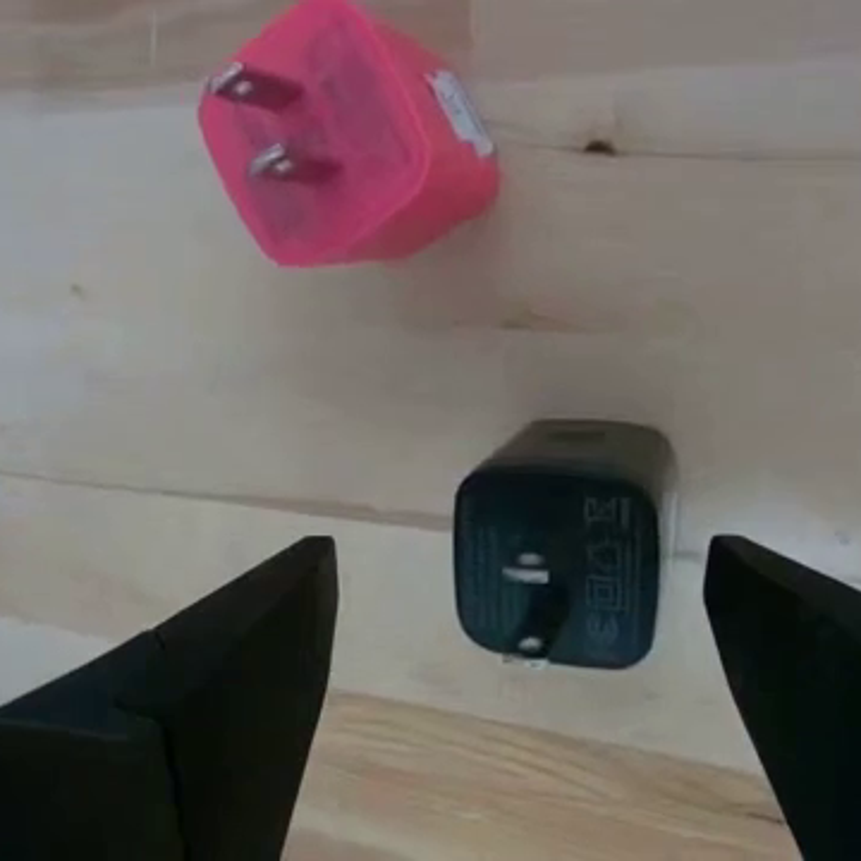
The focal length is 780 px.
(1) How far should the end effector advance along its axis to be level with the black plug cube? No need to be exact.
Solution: I'd say 1 cm.
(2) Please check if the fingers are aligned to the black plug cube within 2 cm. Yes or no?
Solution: yes
